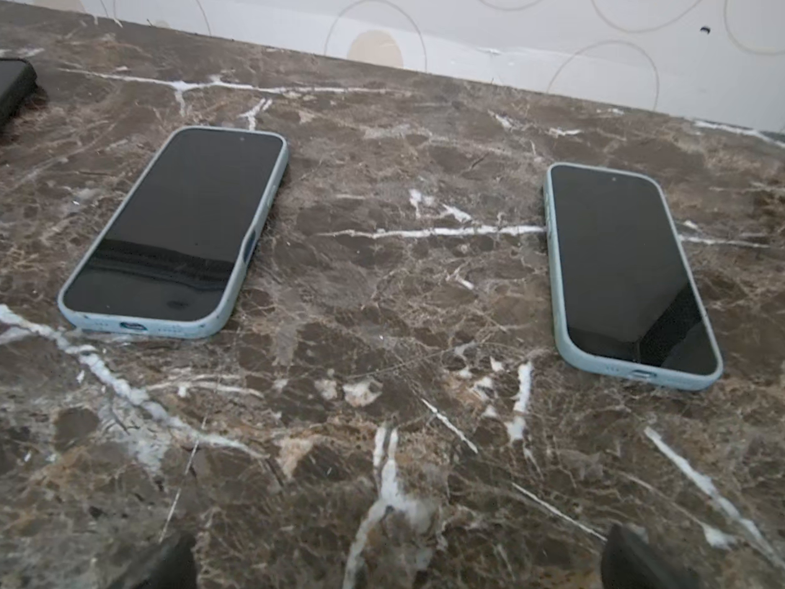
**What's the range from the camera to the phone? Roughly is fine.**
Depth: 22 cm.

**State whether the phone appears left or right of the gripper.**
It's right for the phone.

